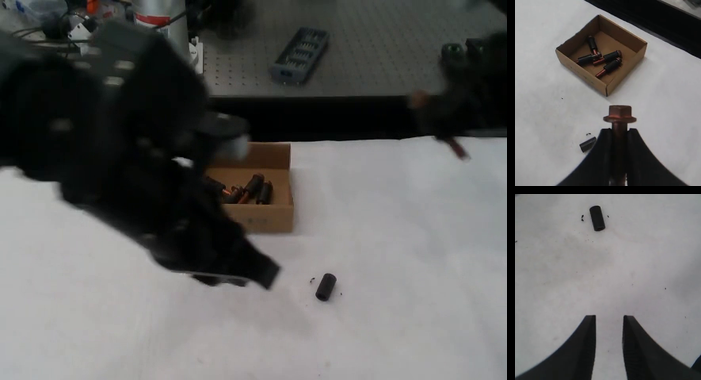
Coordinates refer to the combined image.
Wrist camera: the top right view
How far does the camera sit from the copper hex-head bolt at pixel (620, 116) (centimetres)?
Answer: About 11 centimetres.
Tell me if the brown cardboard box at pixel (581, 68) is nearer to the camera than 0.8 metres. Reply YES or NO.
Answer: YES.
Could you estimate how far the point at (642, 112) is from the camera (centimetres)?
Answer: About 41 centimetres.
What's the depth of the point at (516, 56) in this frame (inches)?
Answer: About 19 inches.
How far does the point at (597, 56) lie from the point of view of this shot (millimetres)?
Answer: About 453 millimetres.
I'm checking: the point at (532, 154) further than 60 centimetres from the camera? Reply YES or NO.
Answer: NO.
